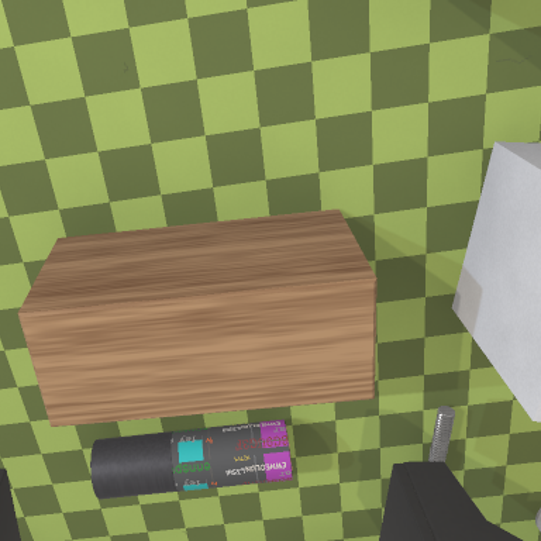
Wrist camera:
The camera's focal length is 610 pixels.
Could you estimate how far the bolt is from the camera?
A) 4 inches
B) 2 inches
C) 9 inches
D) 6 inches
C
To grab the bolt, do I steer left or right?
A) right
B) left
A
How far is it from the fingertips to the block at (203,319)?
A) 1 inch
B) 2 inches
B
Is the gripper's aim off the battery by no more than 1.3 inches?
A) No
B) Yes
A
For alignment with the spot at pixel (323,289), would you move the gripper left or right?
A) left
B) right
B
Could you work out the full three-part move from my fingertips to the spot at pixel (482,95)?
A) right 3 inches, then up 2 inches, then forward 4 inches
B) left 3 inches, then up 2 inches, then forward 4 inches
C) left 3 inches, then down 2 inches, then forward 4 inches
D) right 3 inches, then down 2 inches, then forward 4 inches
A
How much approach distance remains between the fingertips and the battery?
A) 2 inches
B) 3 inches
B
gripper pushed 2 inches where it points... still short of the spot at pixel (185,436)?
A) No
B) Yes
B
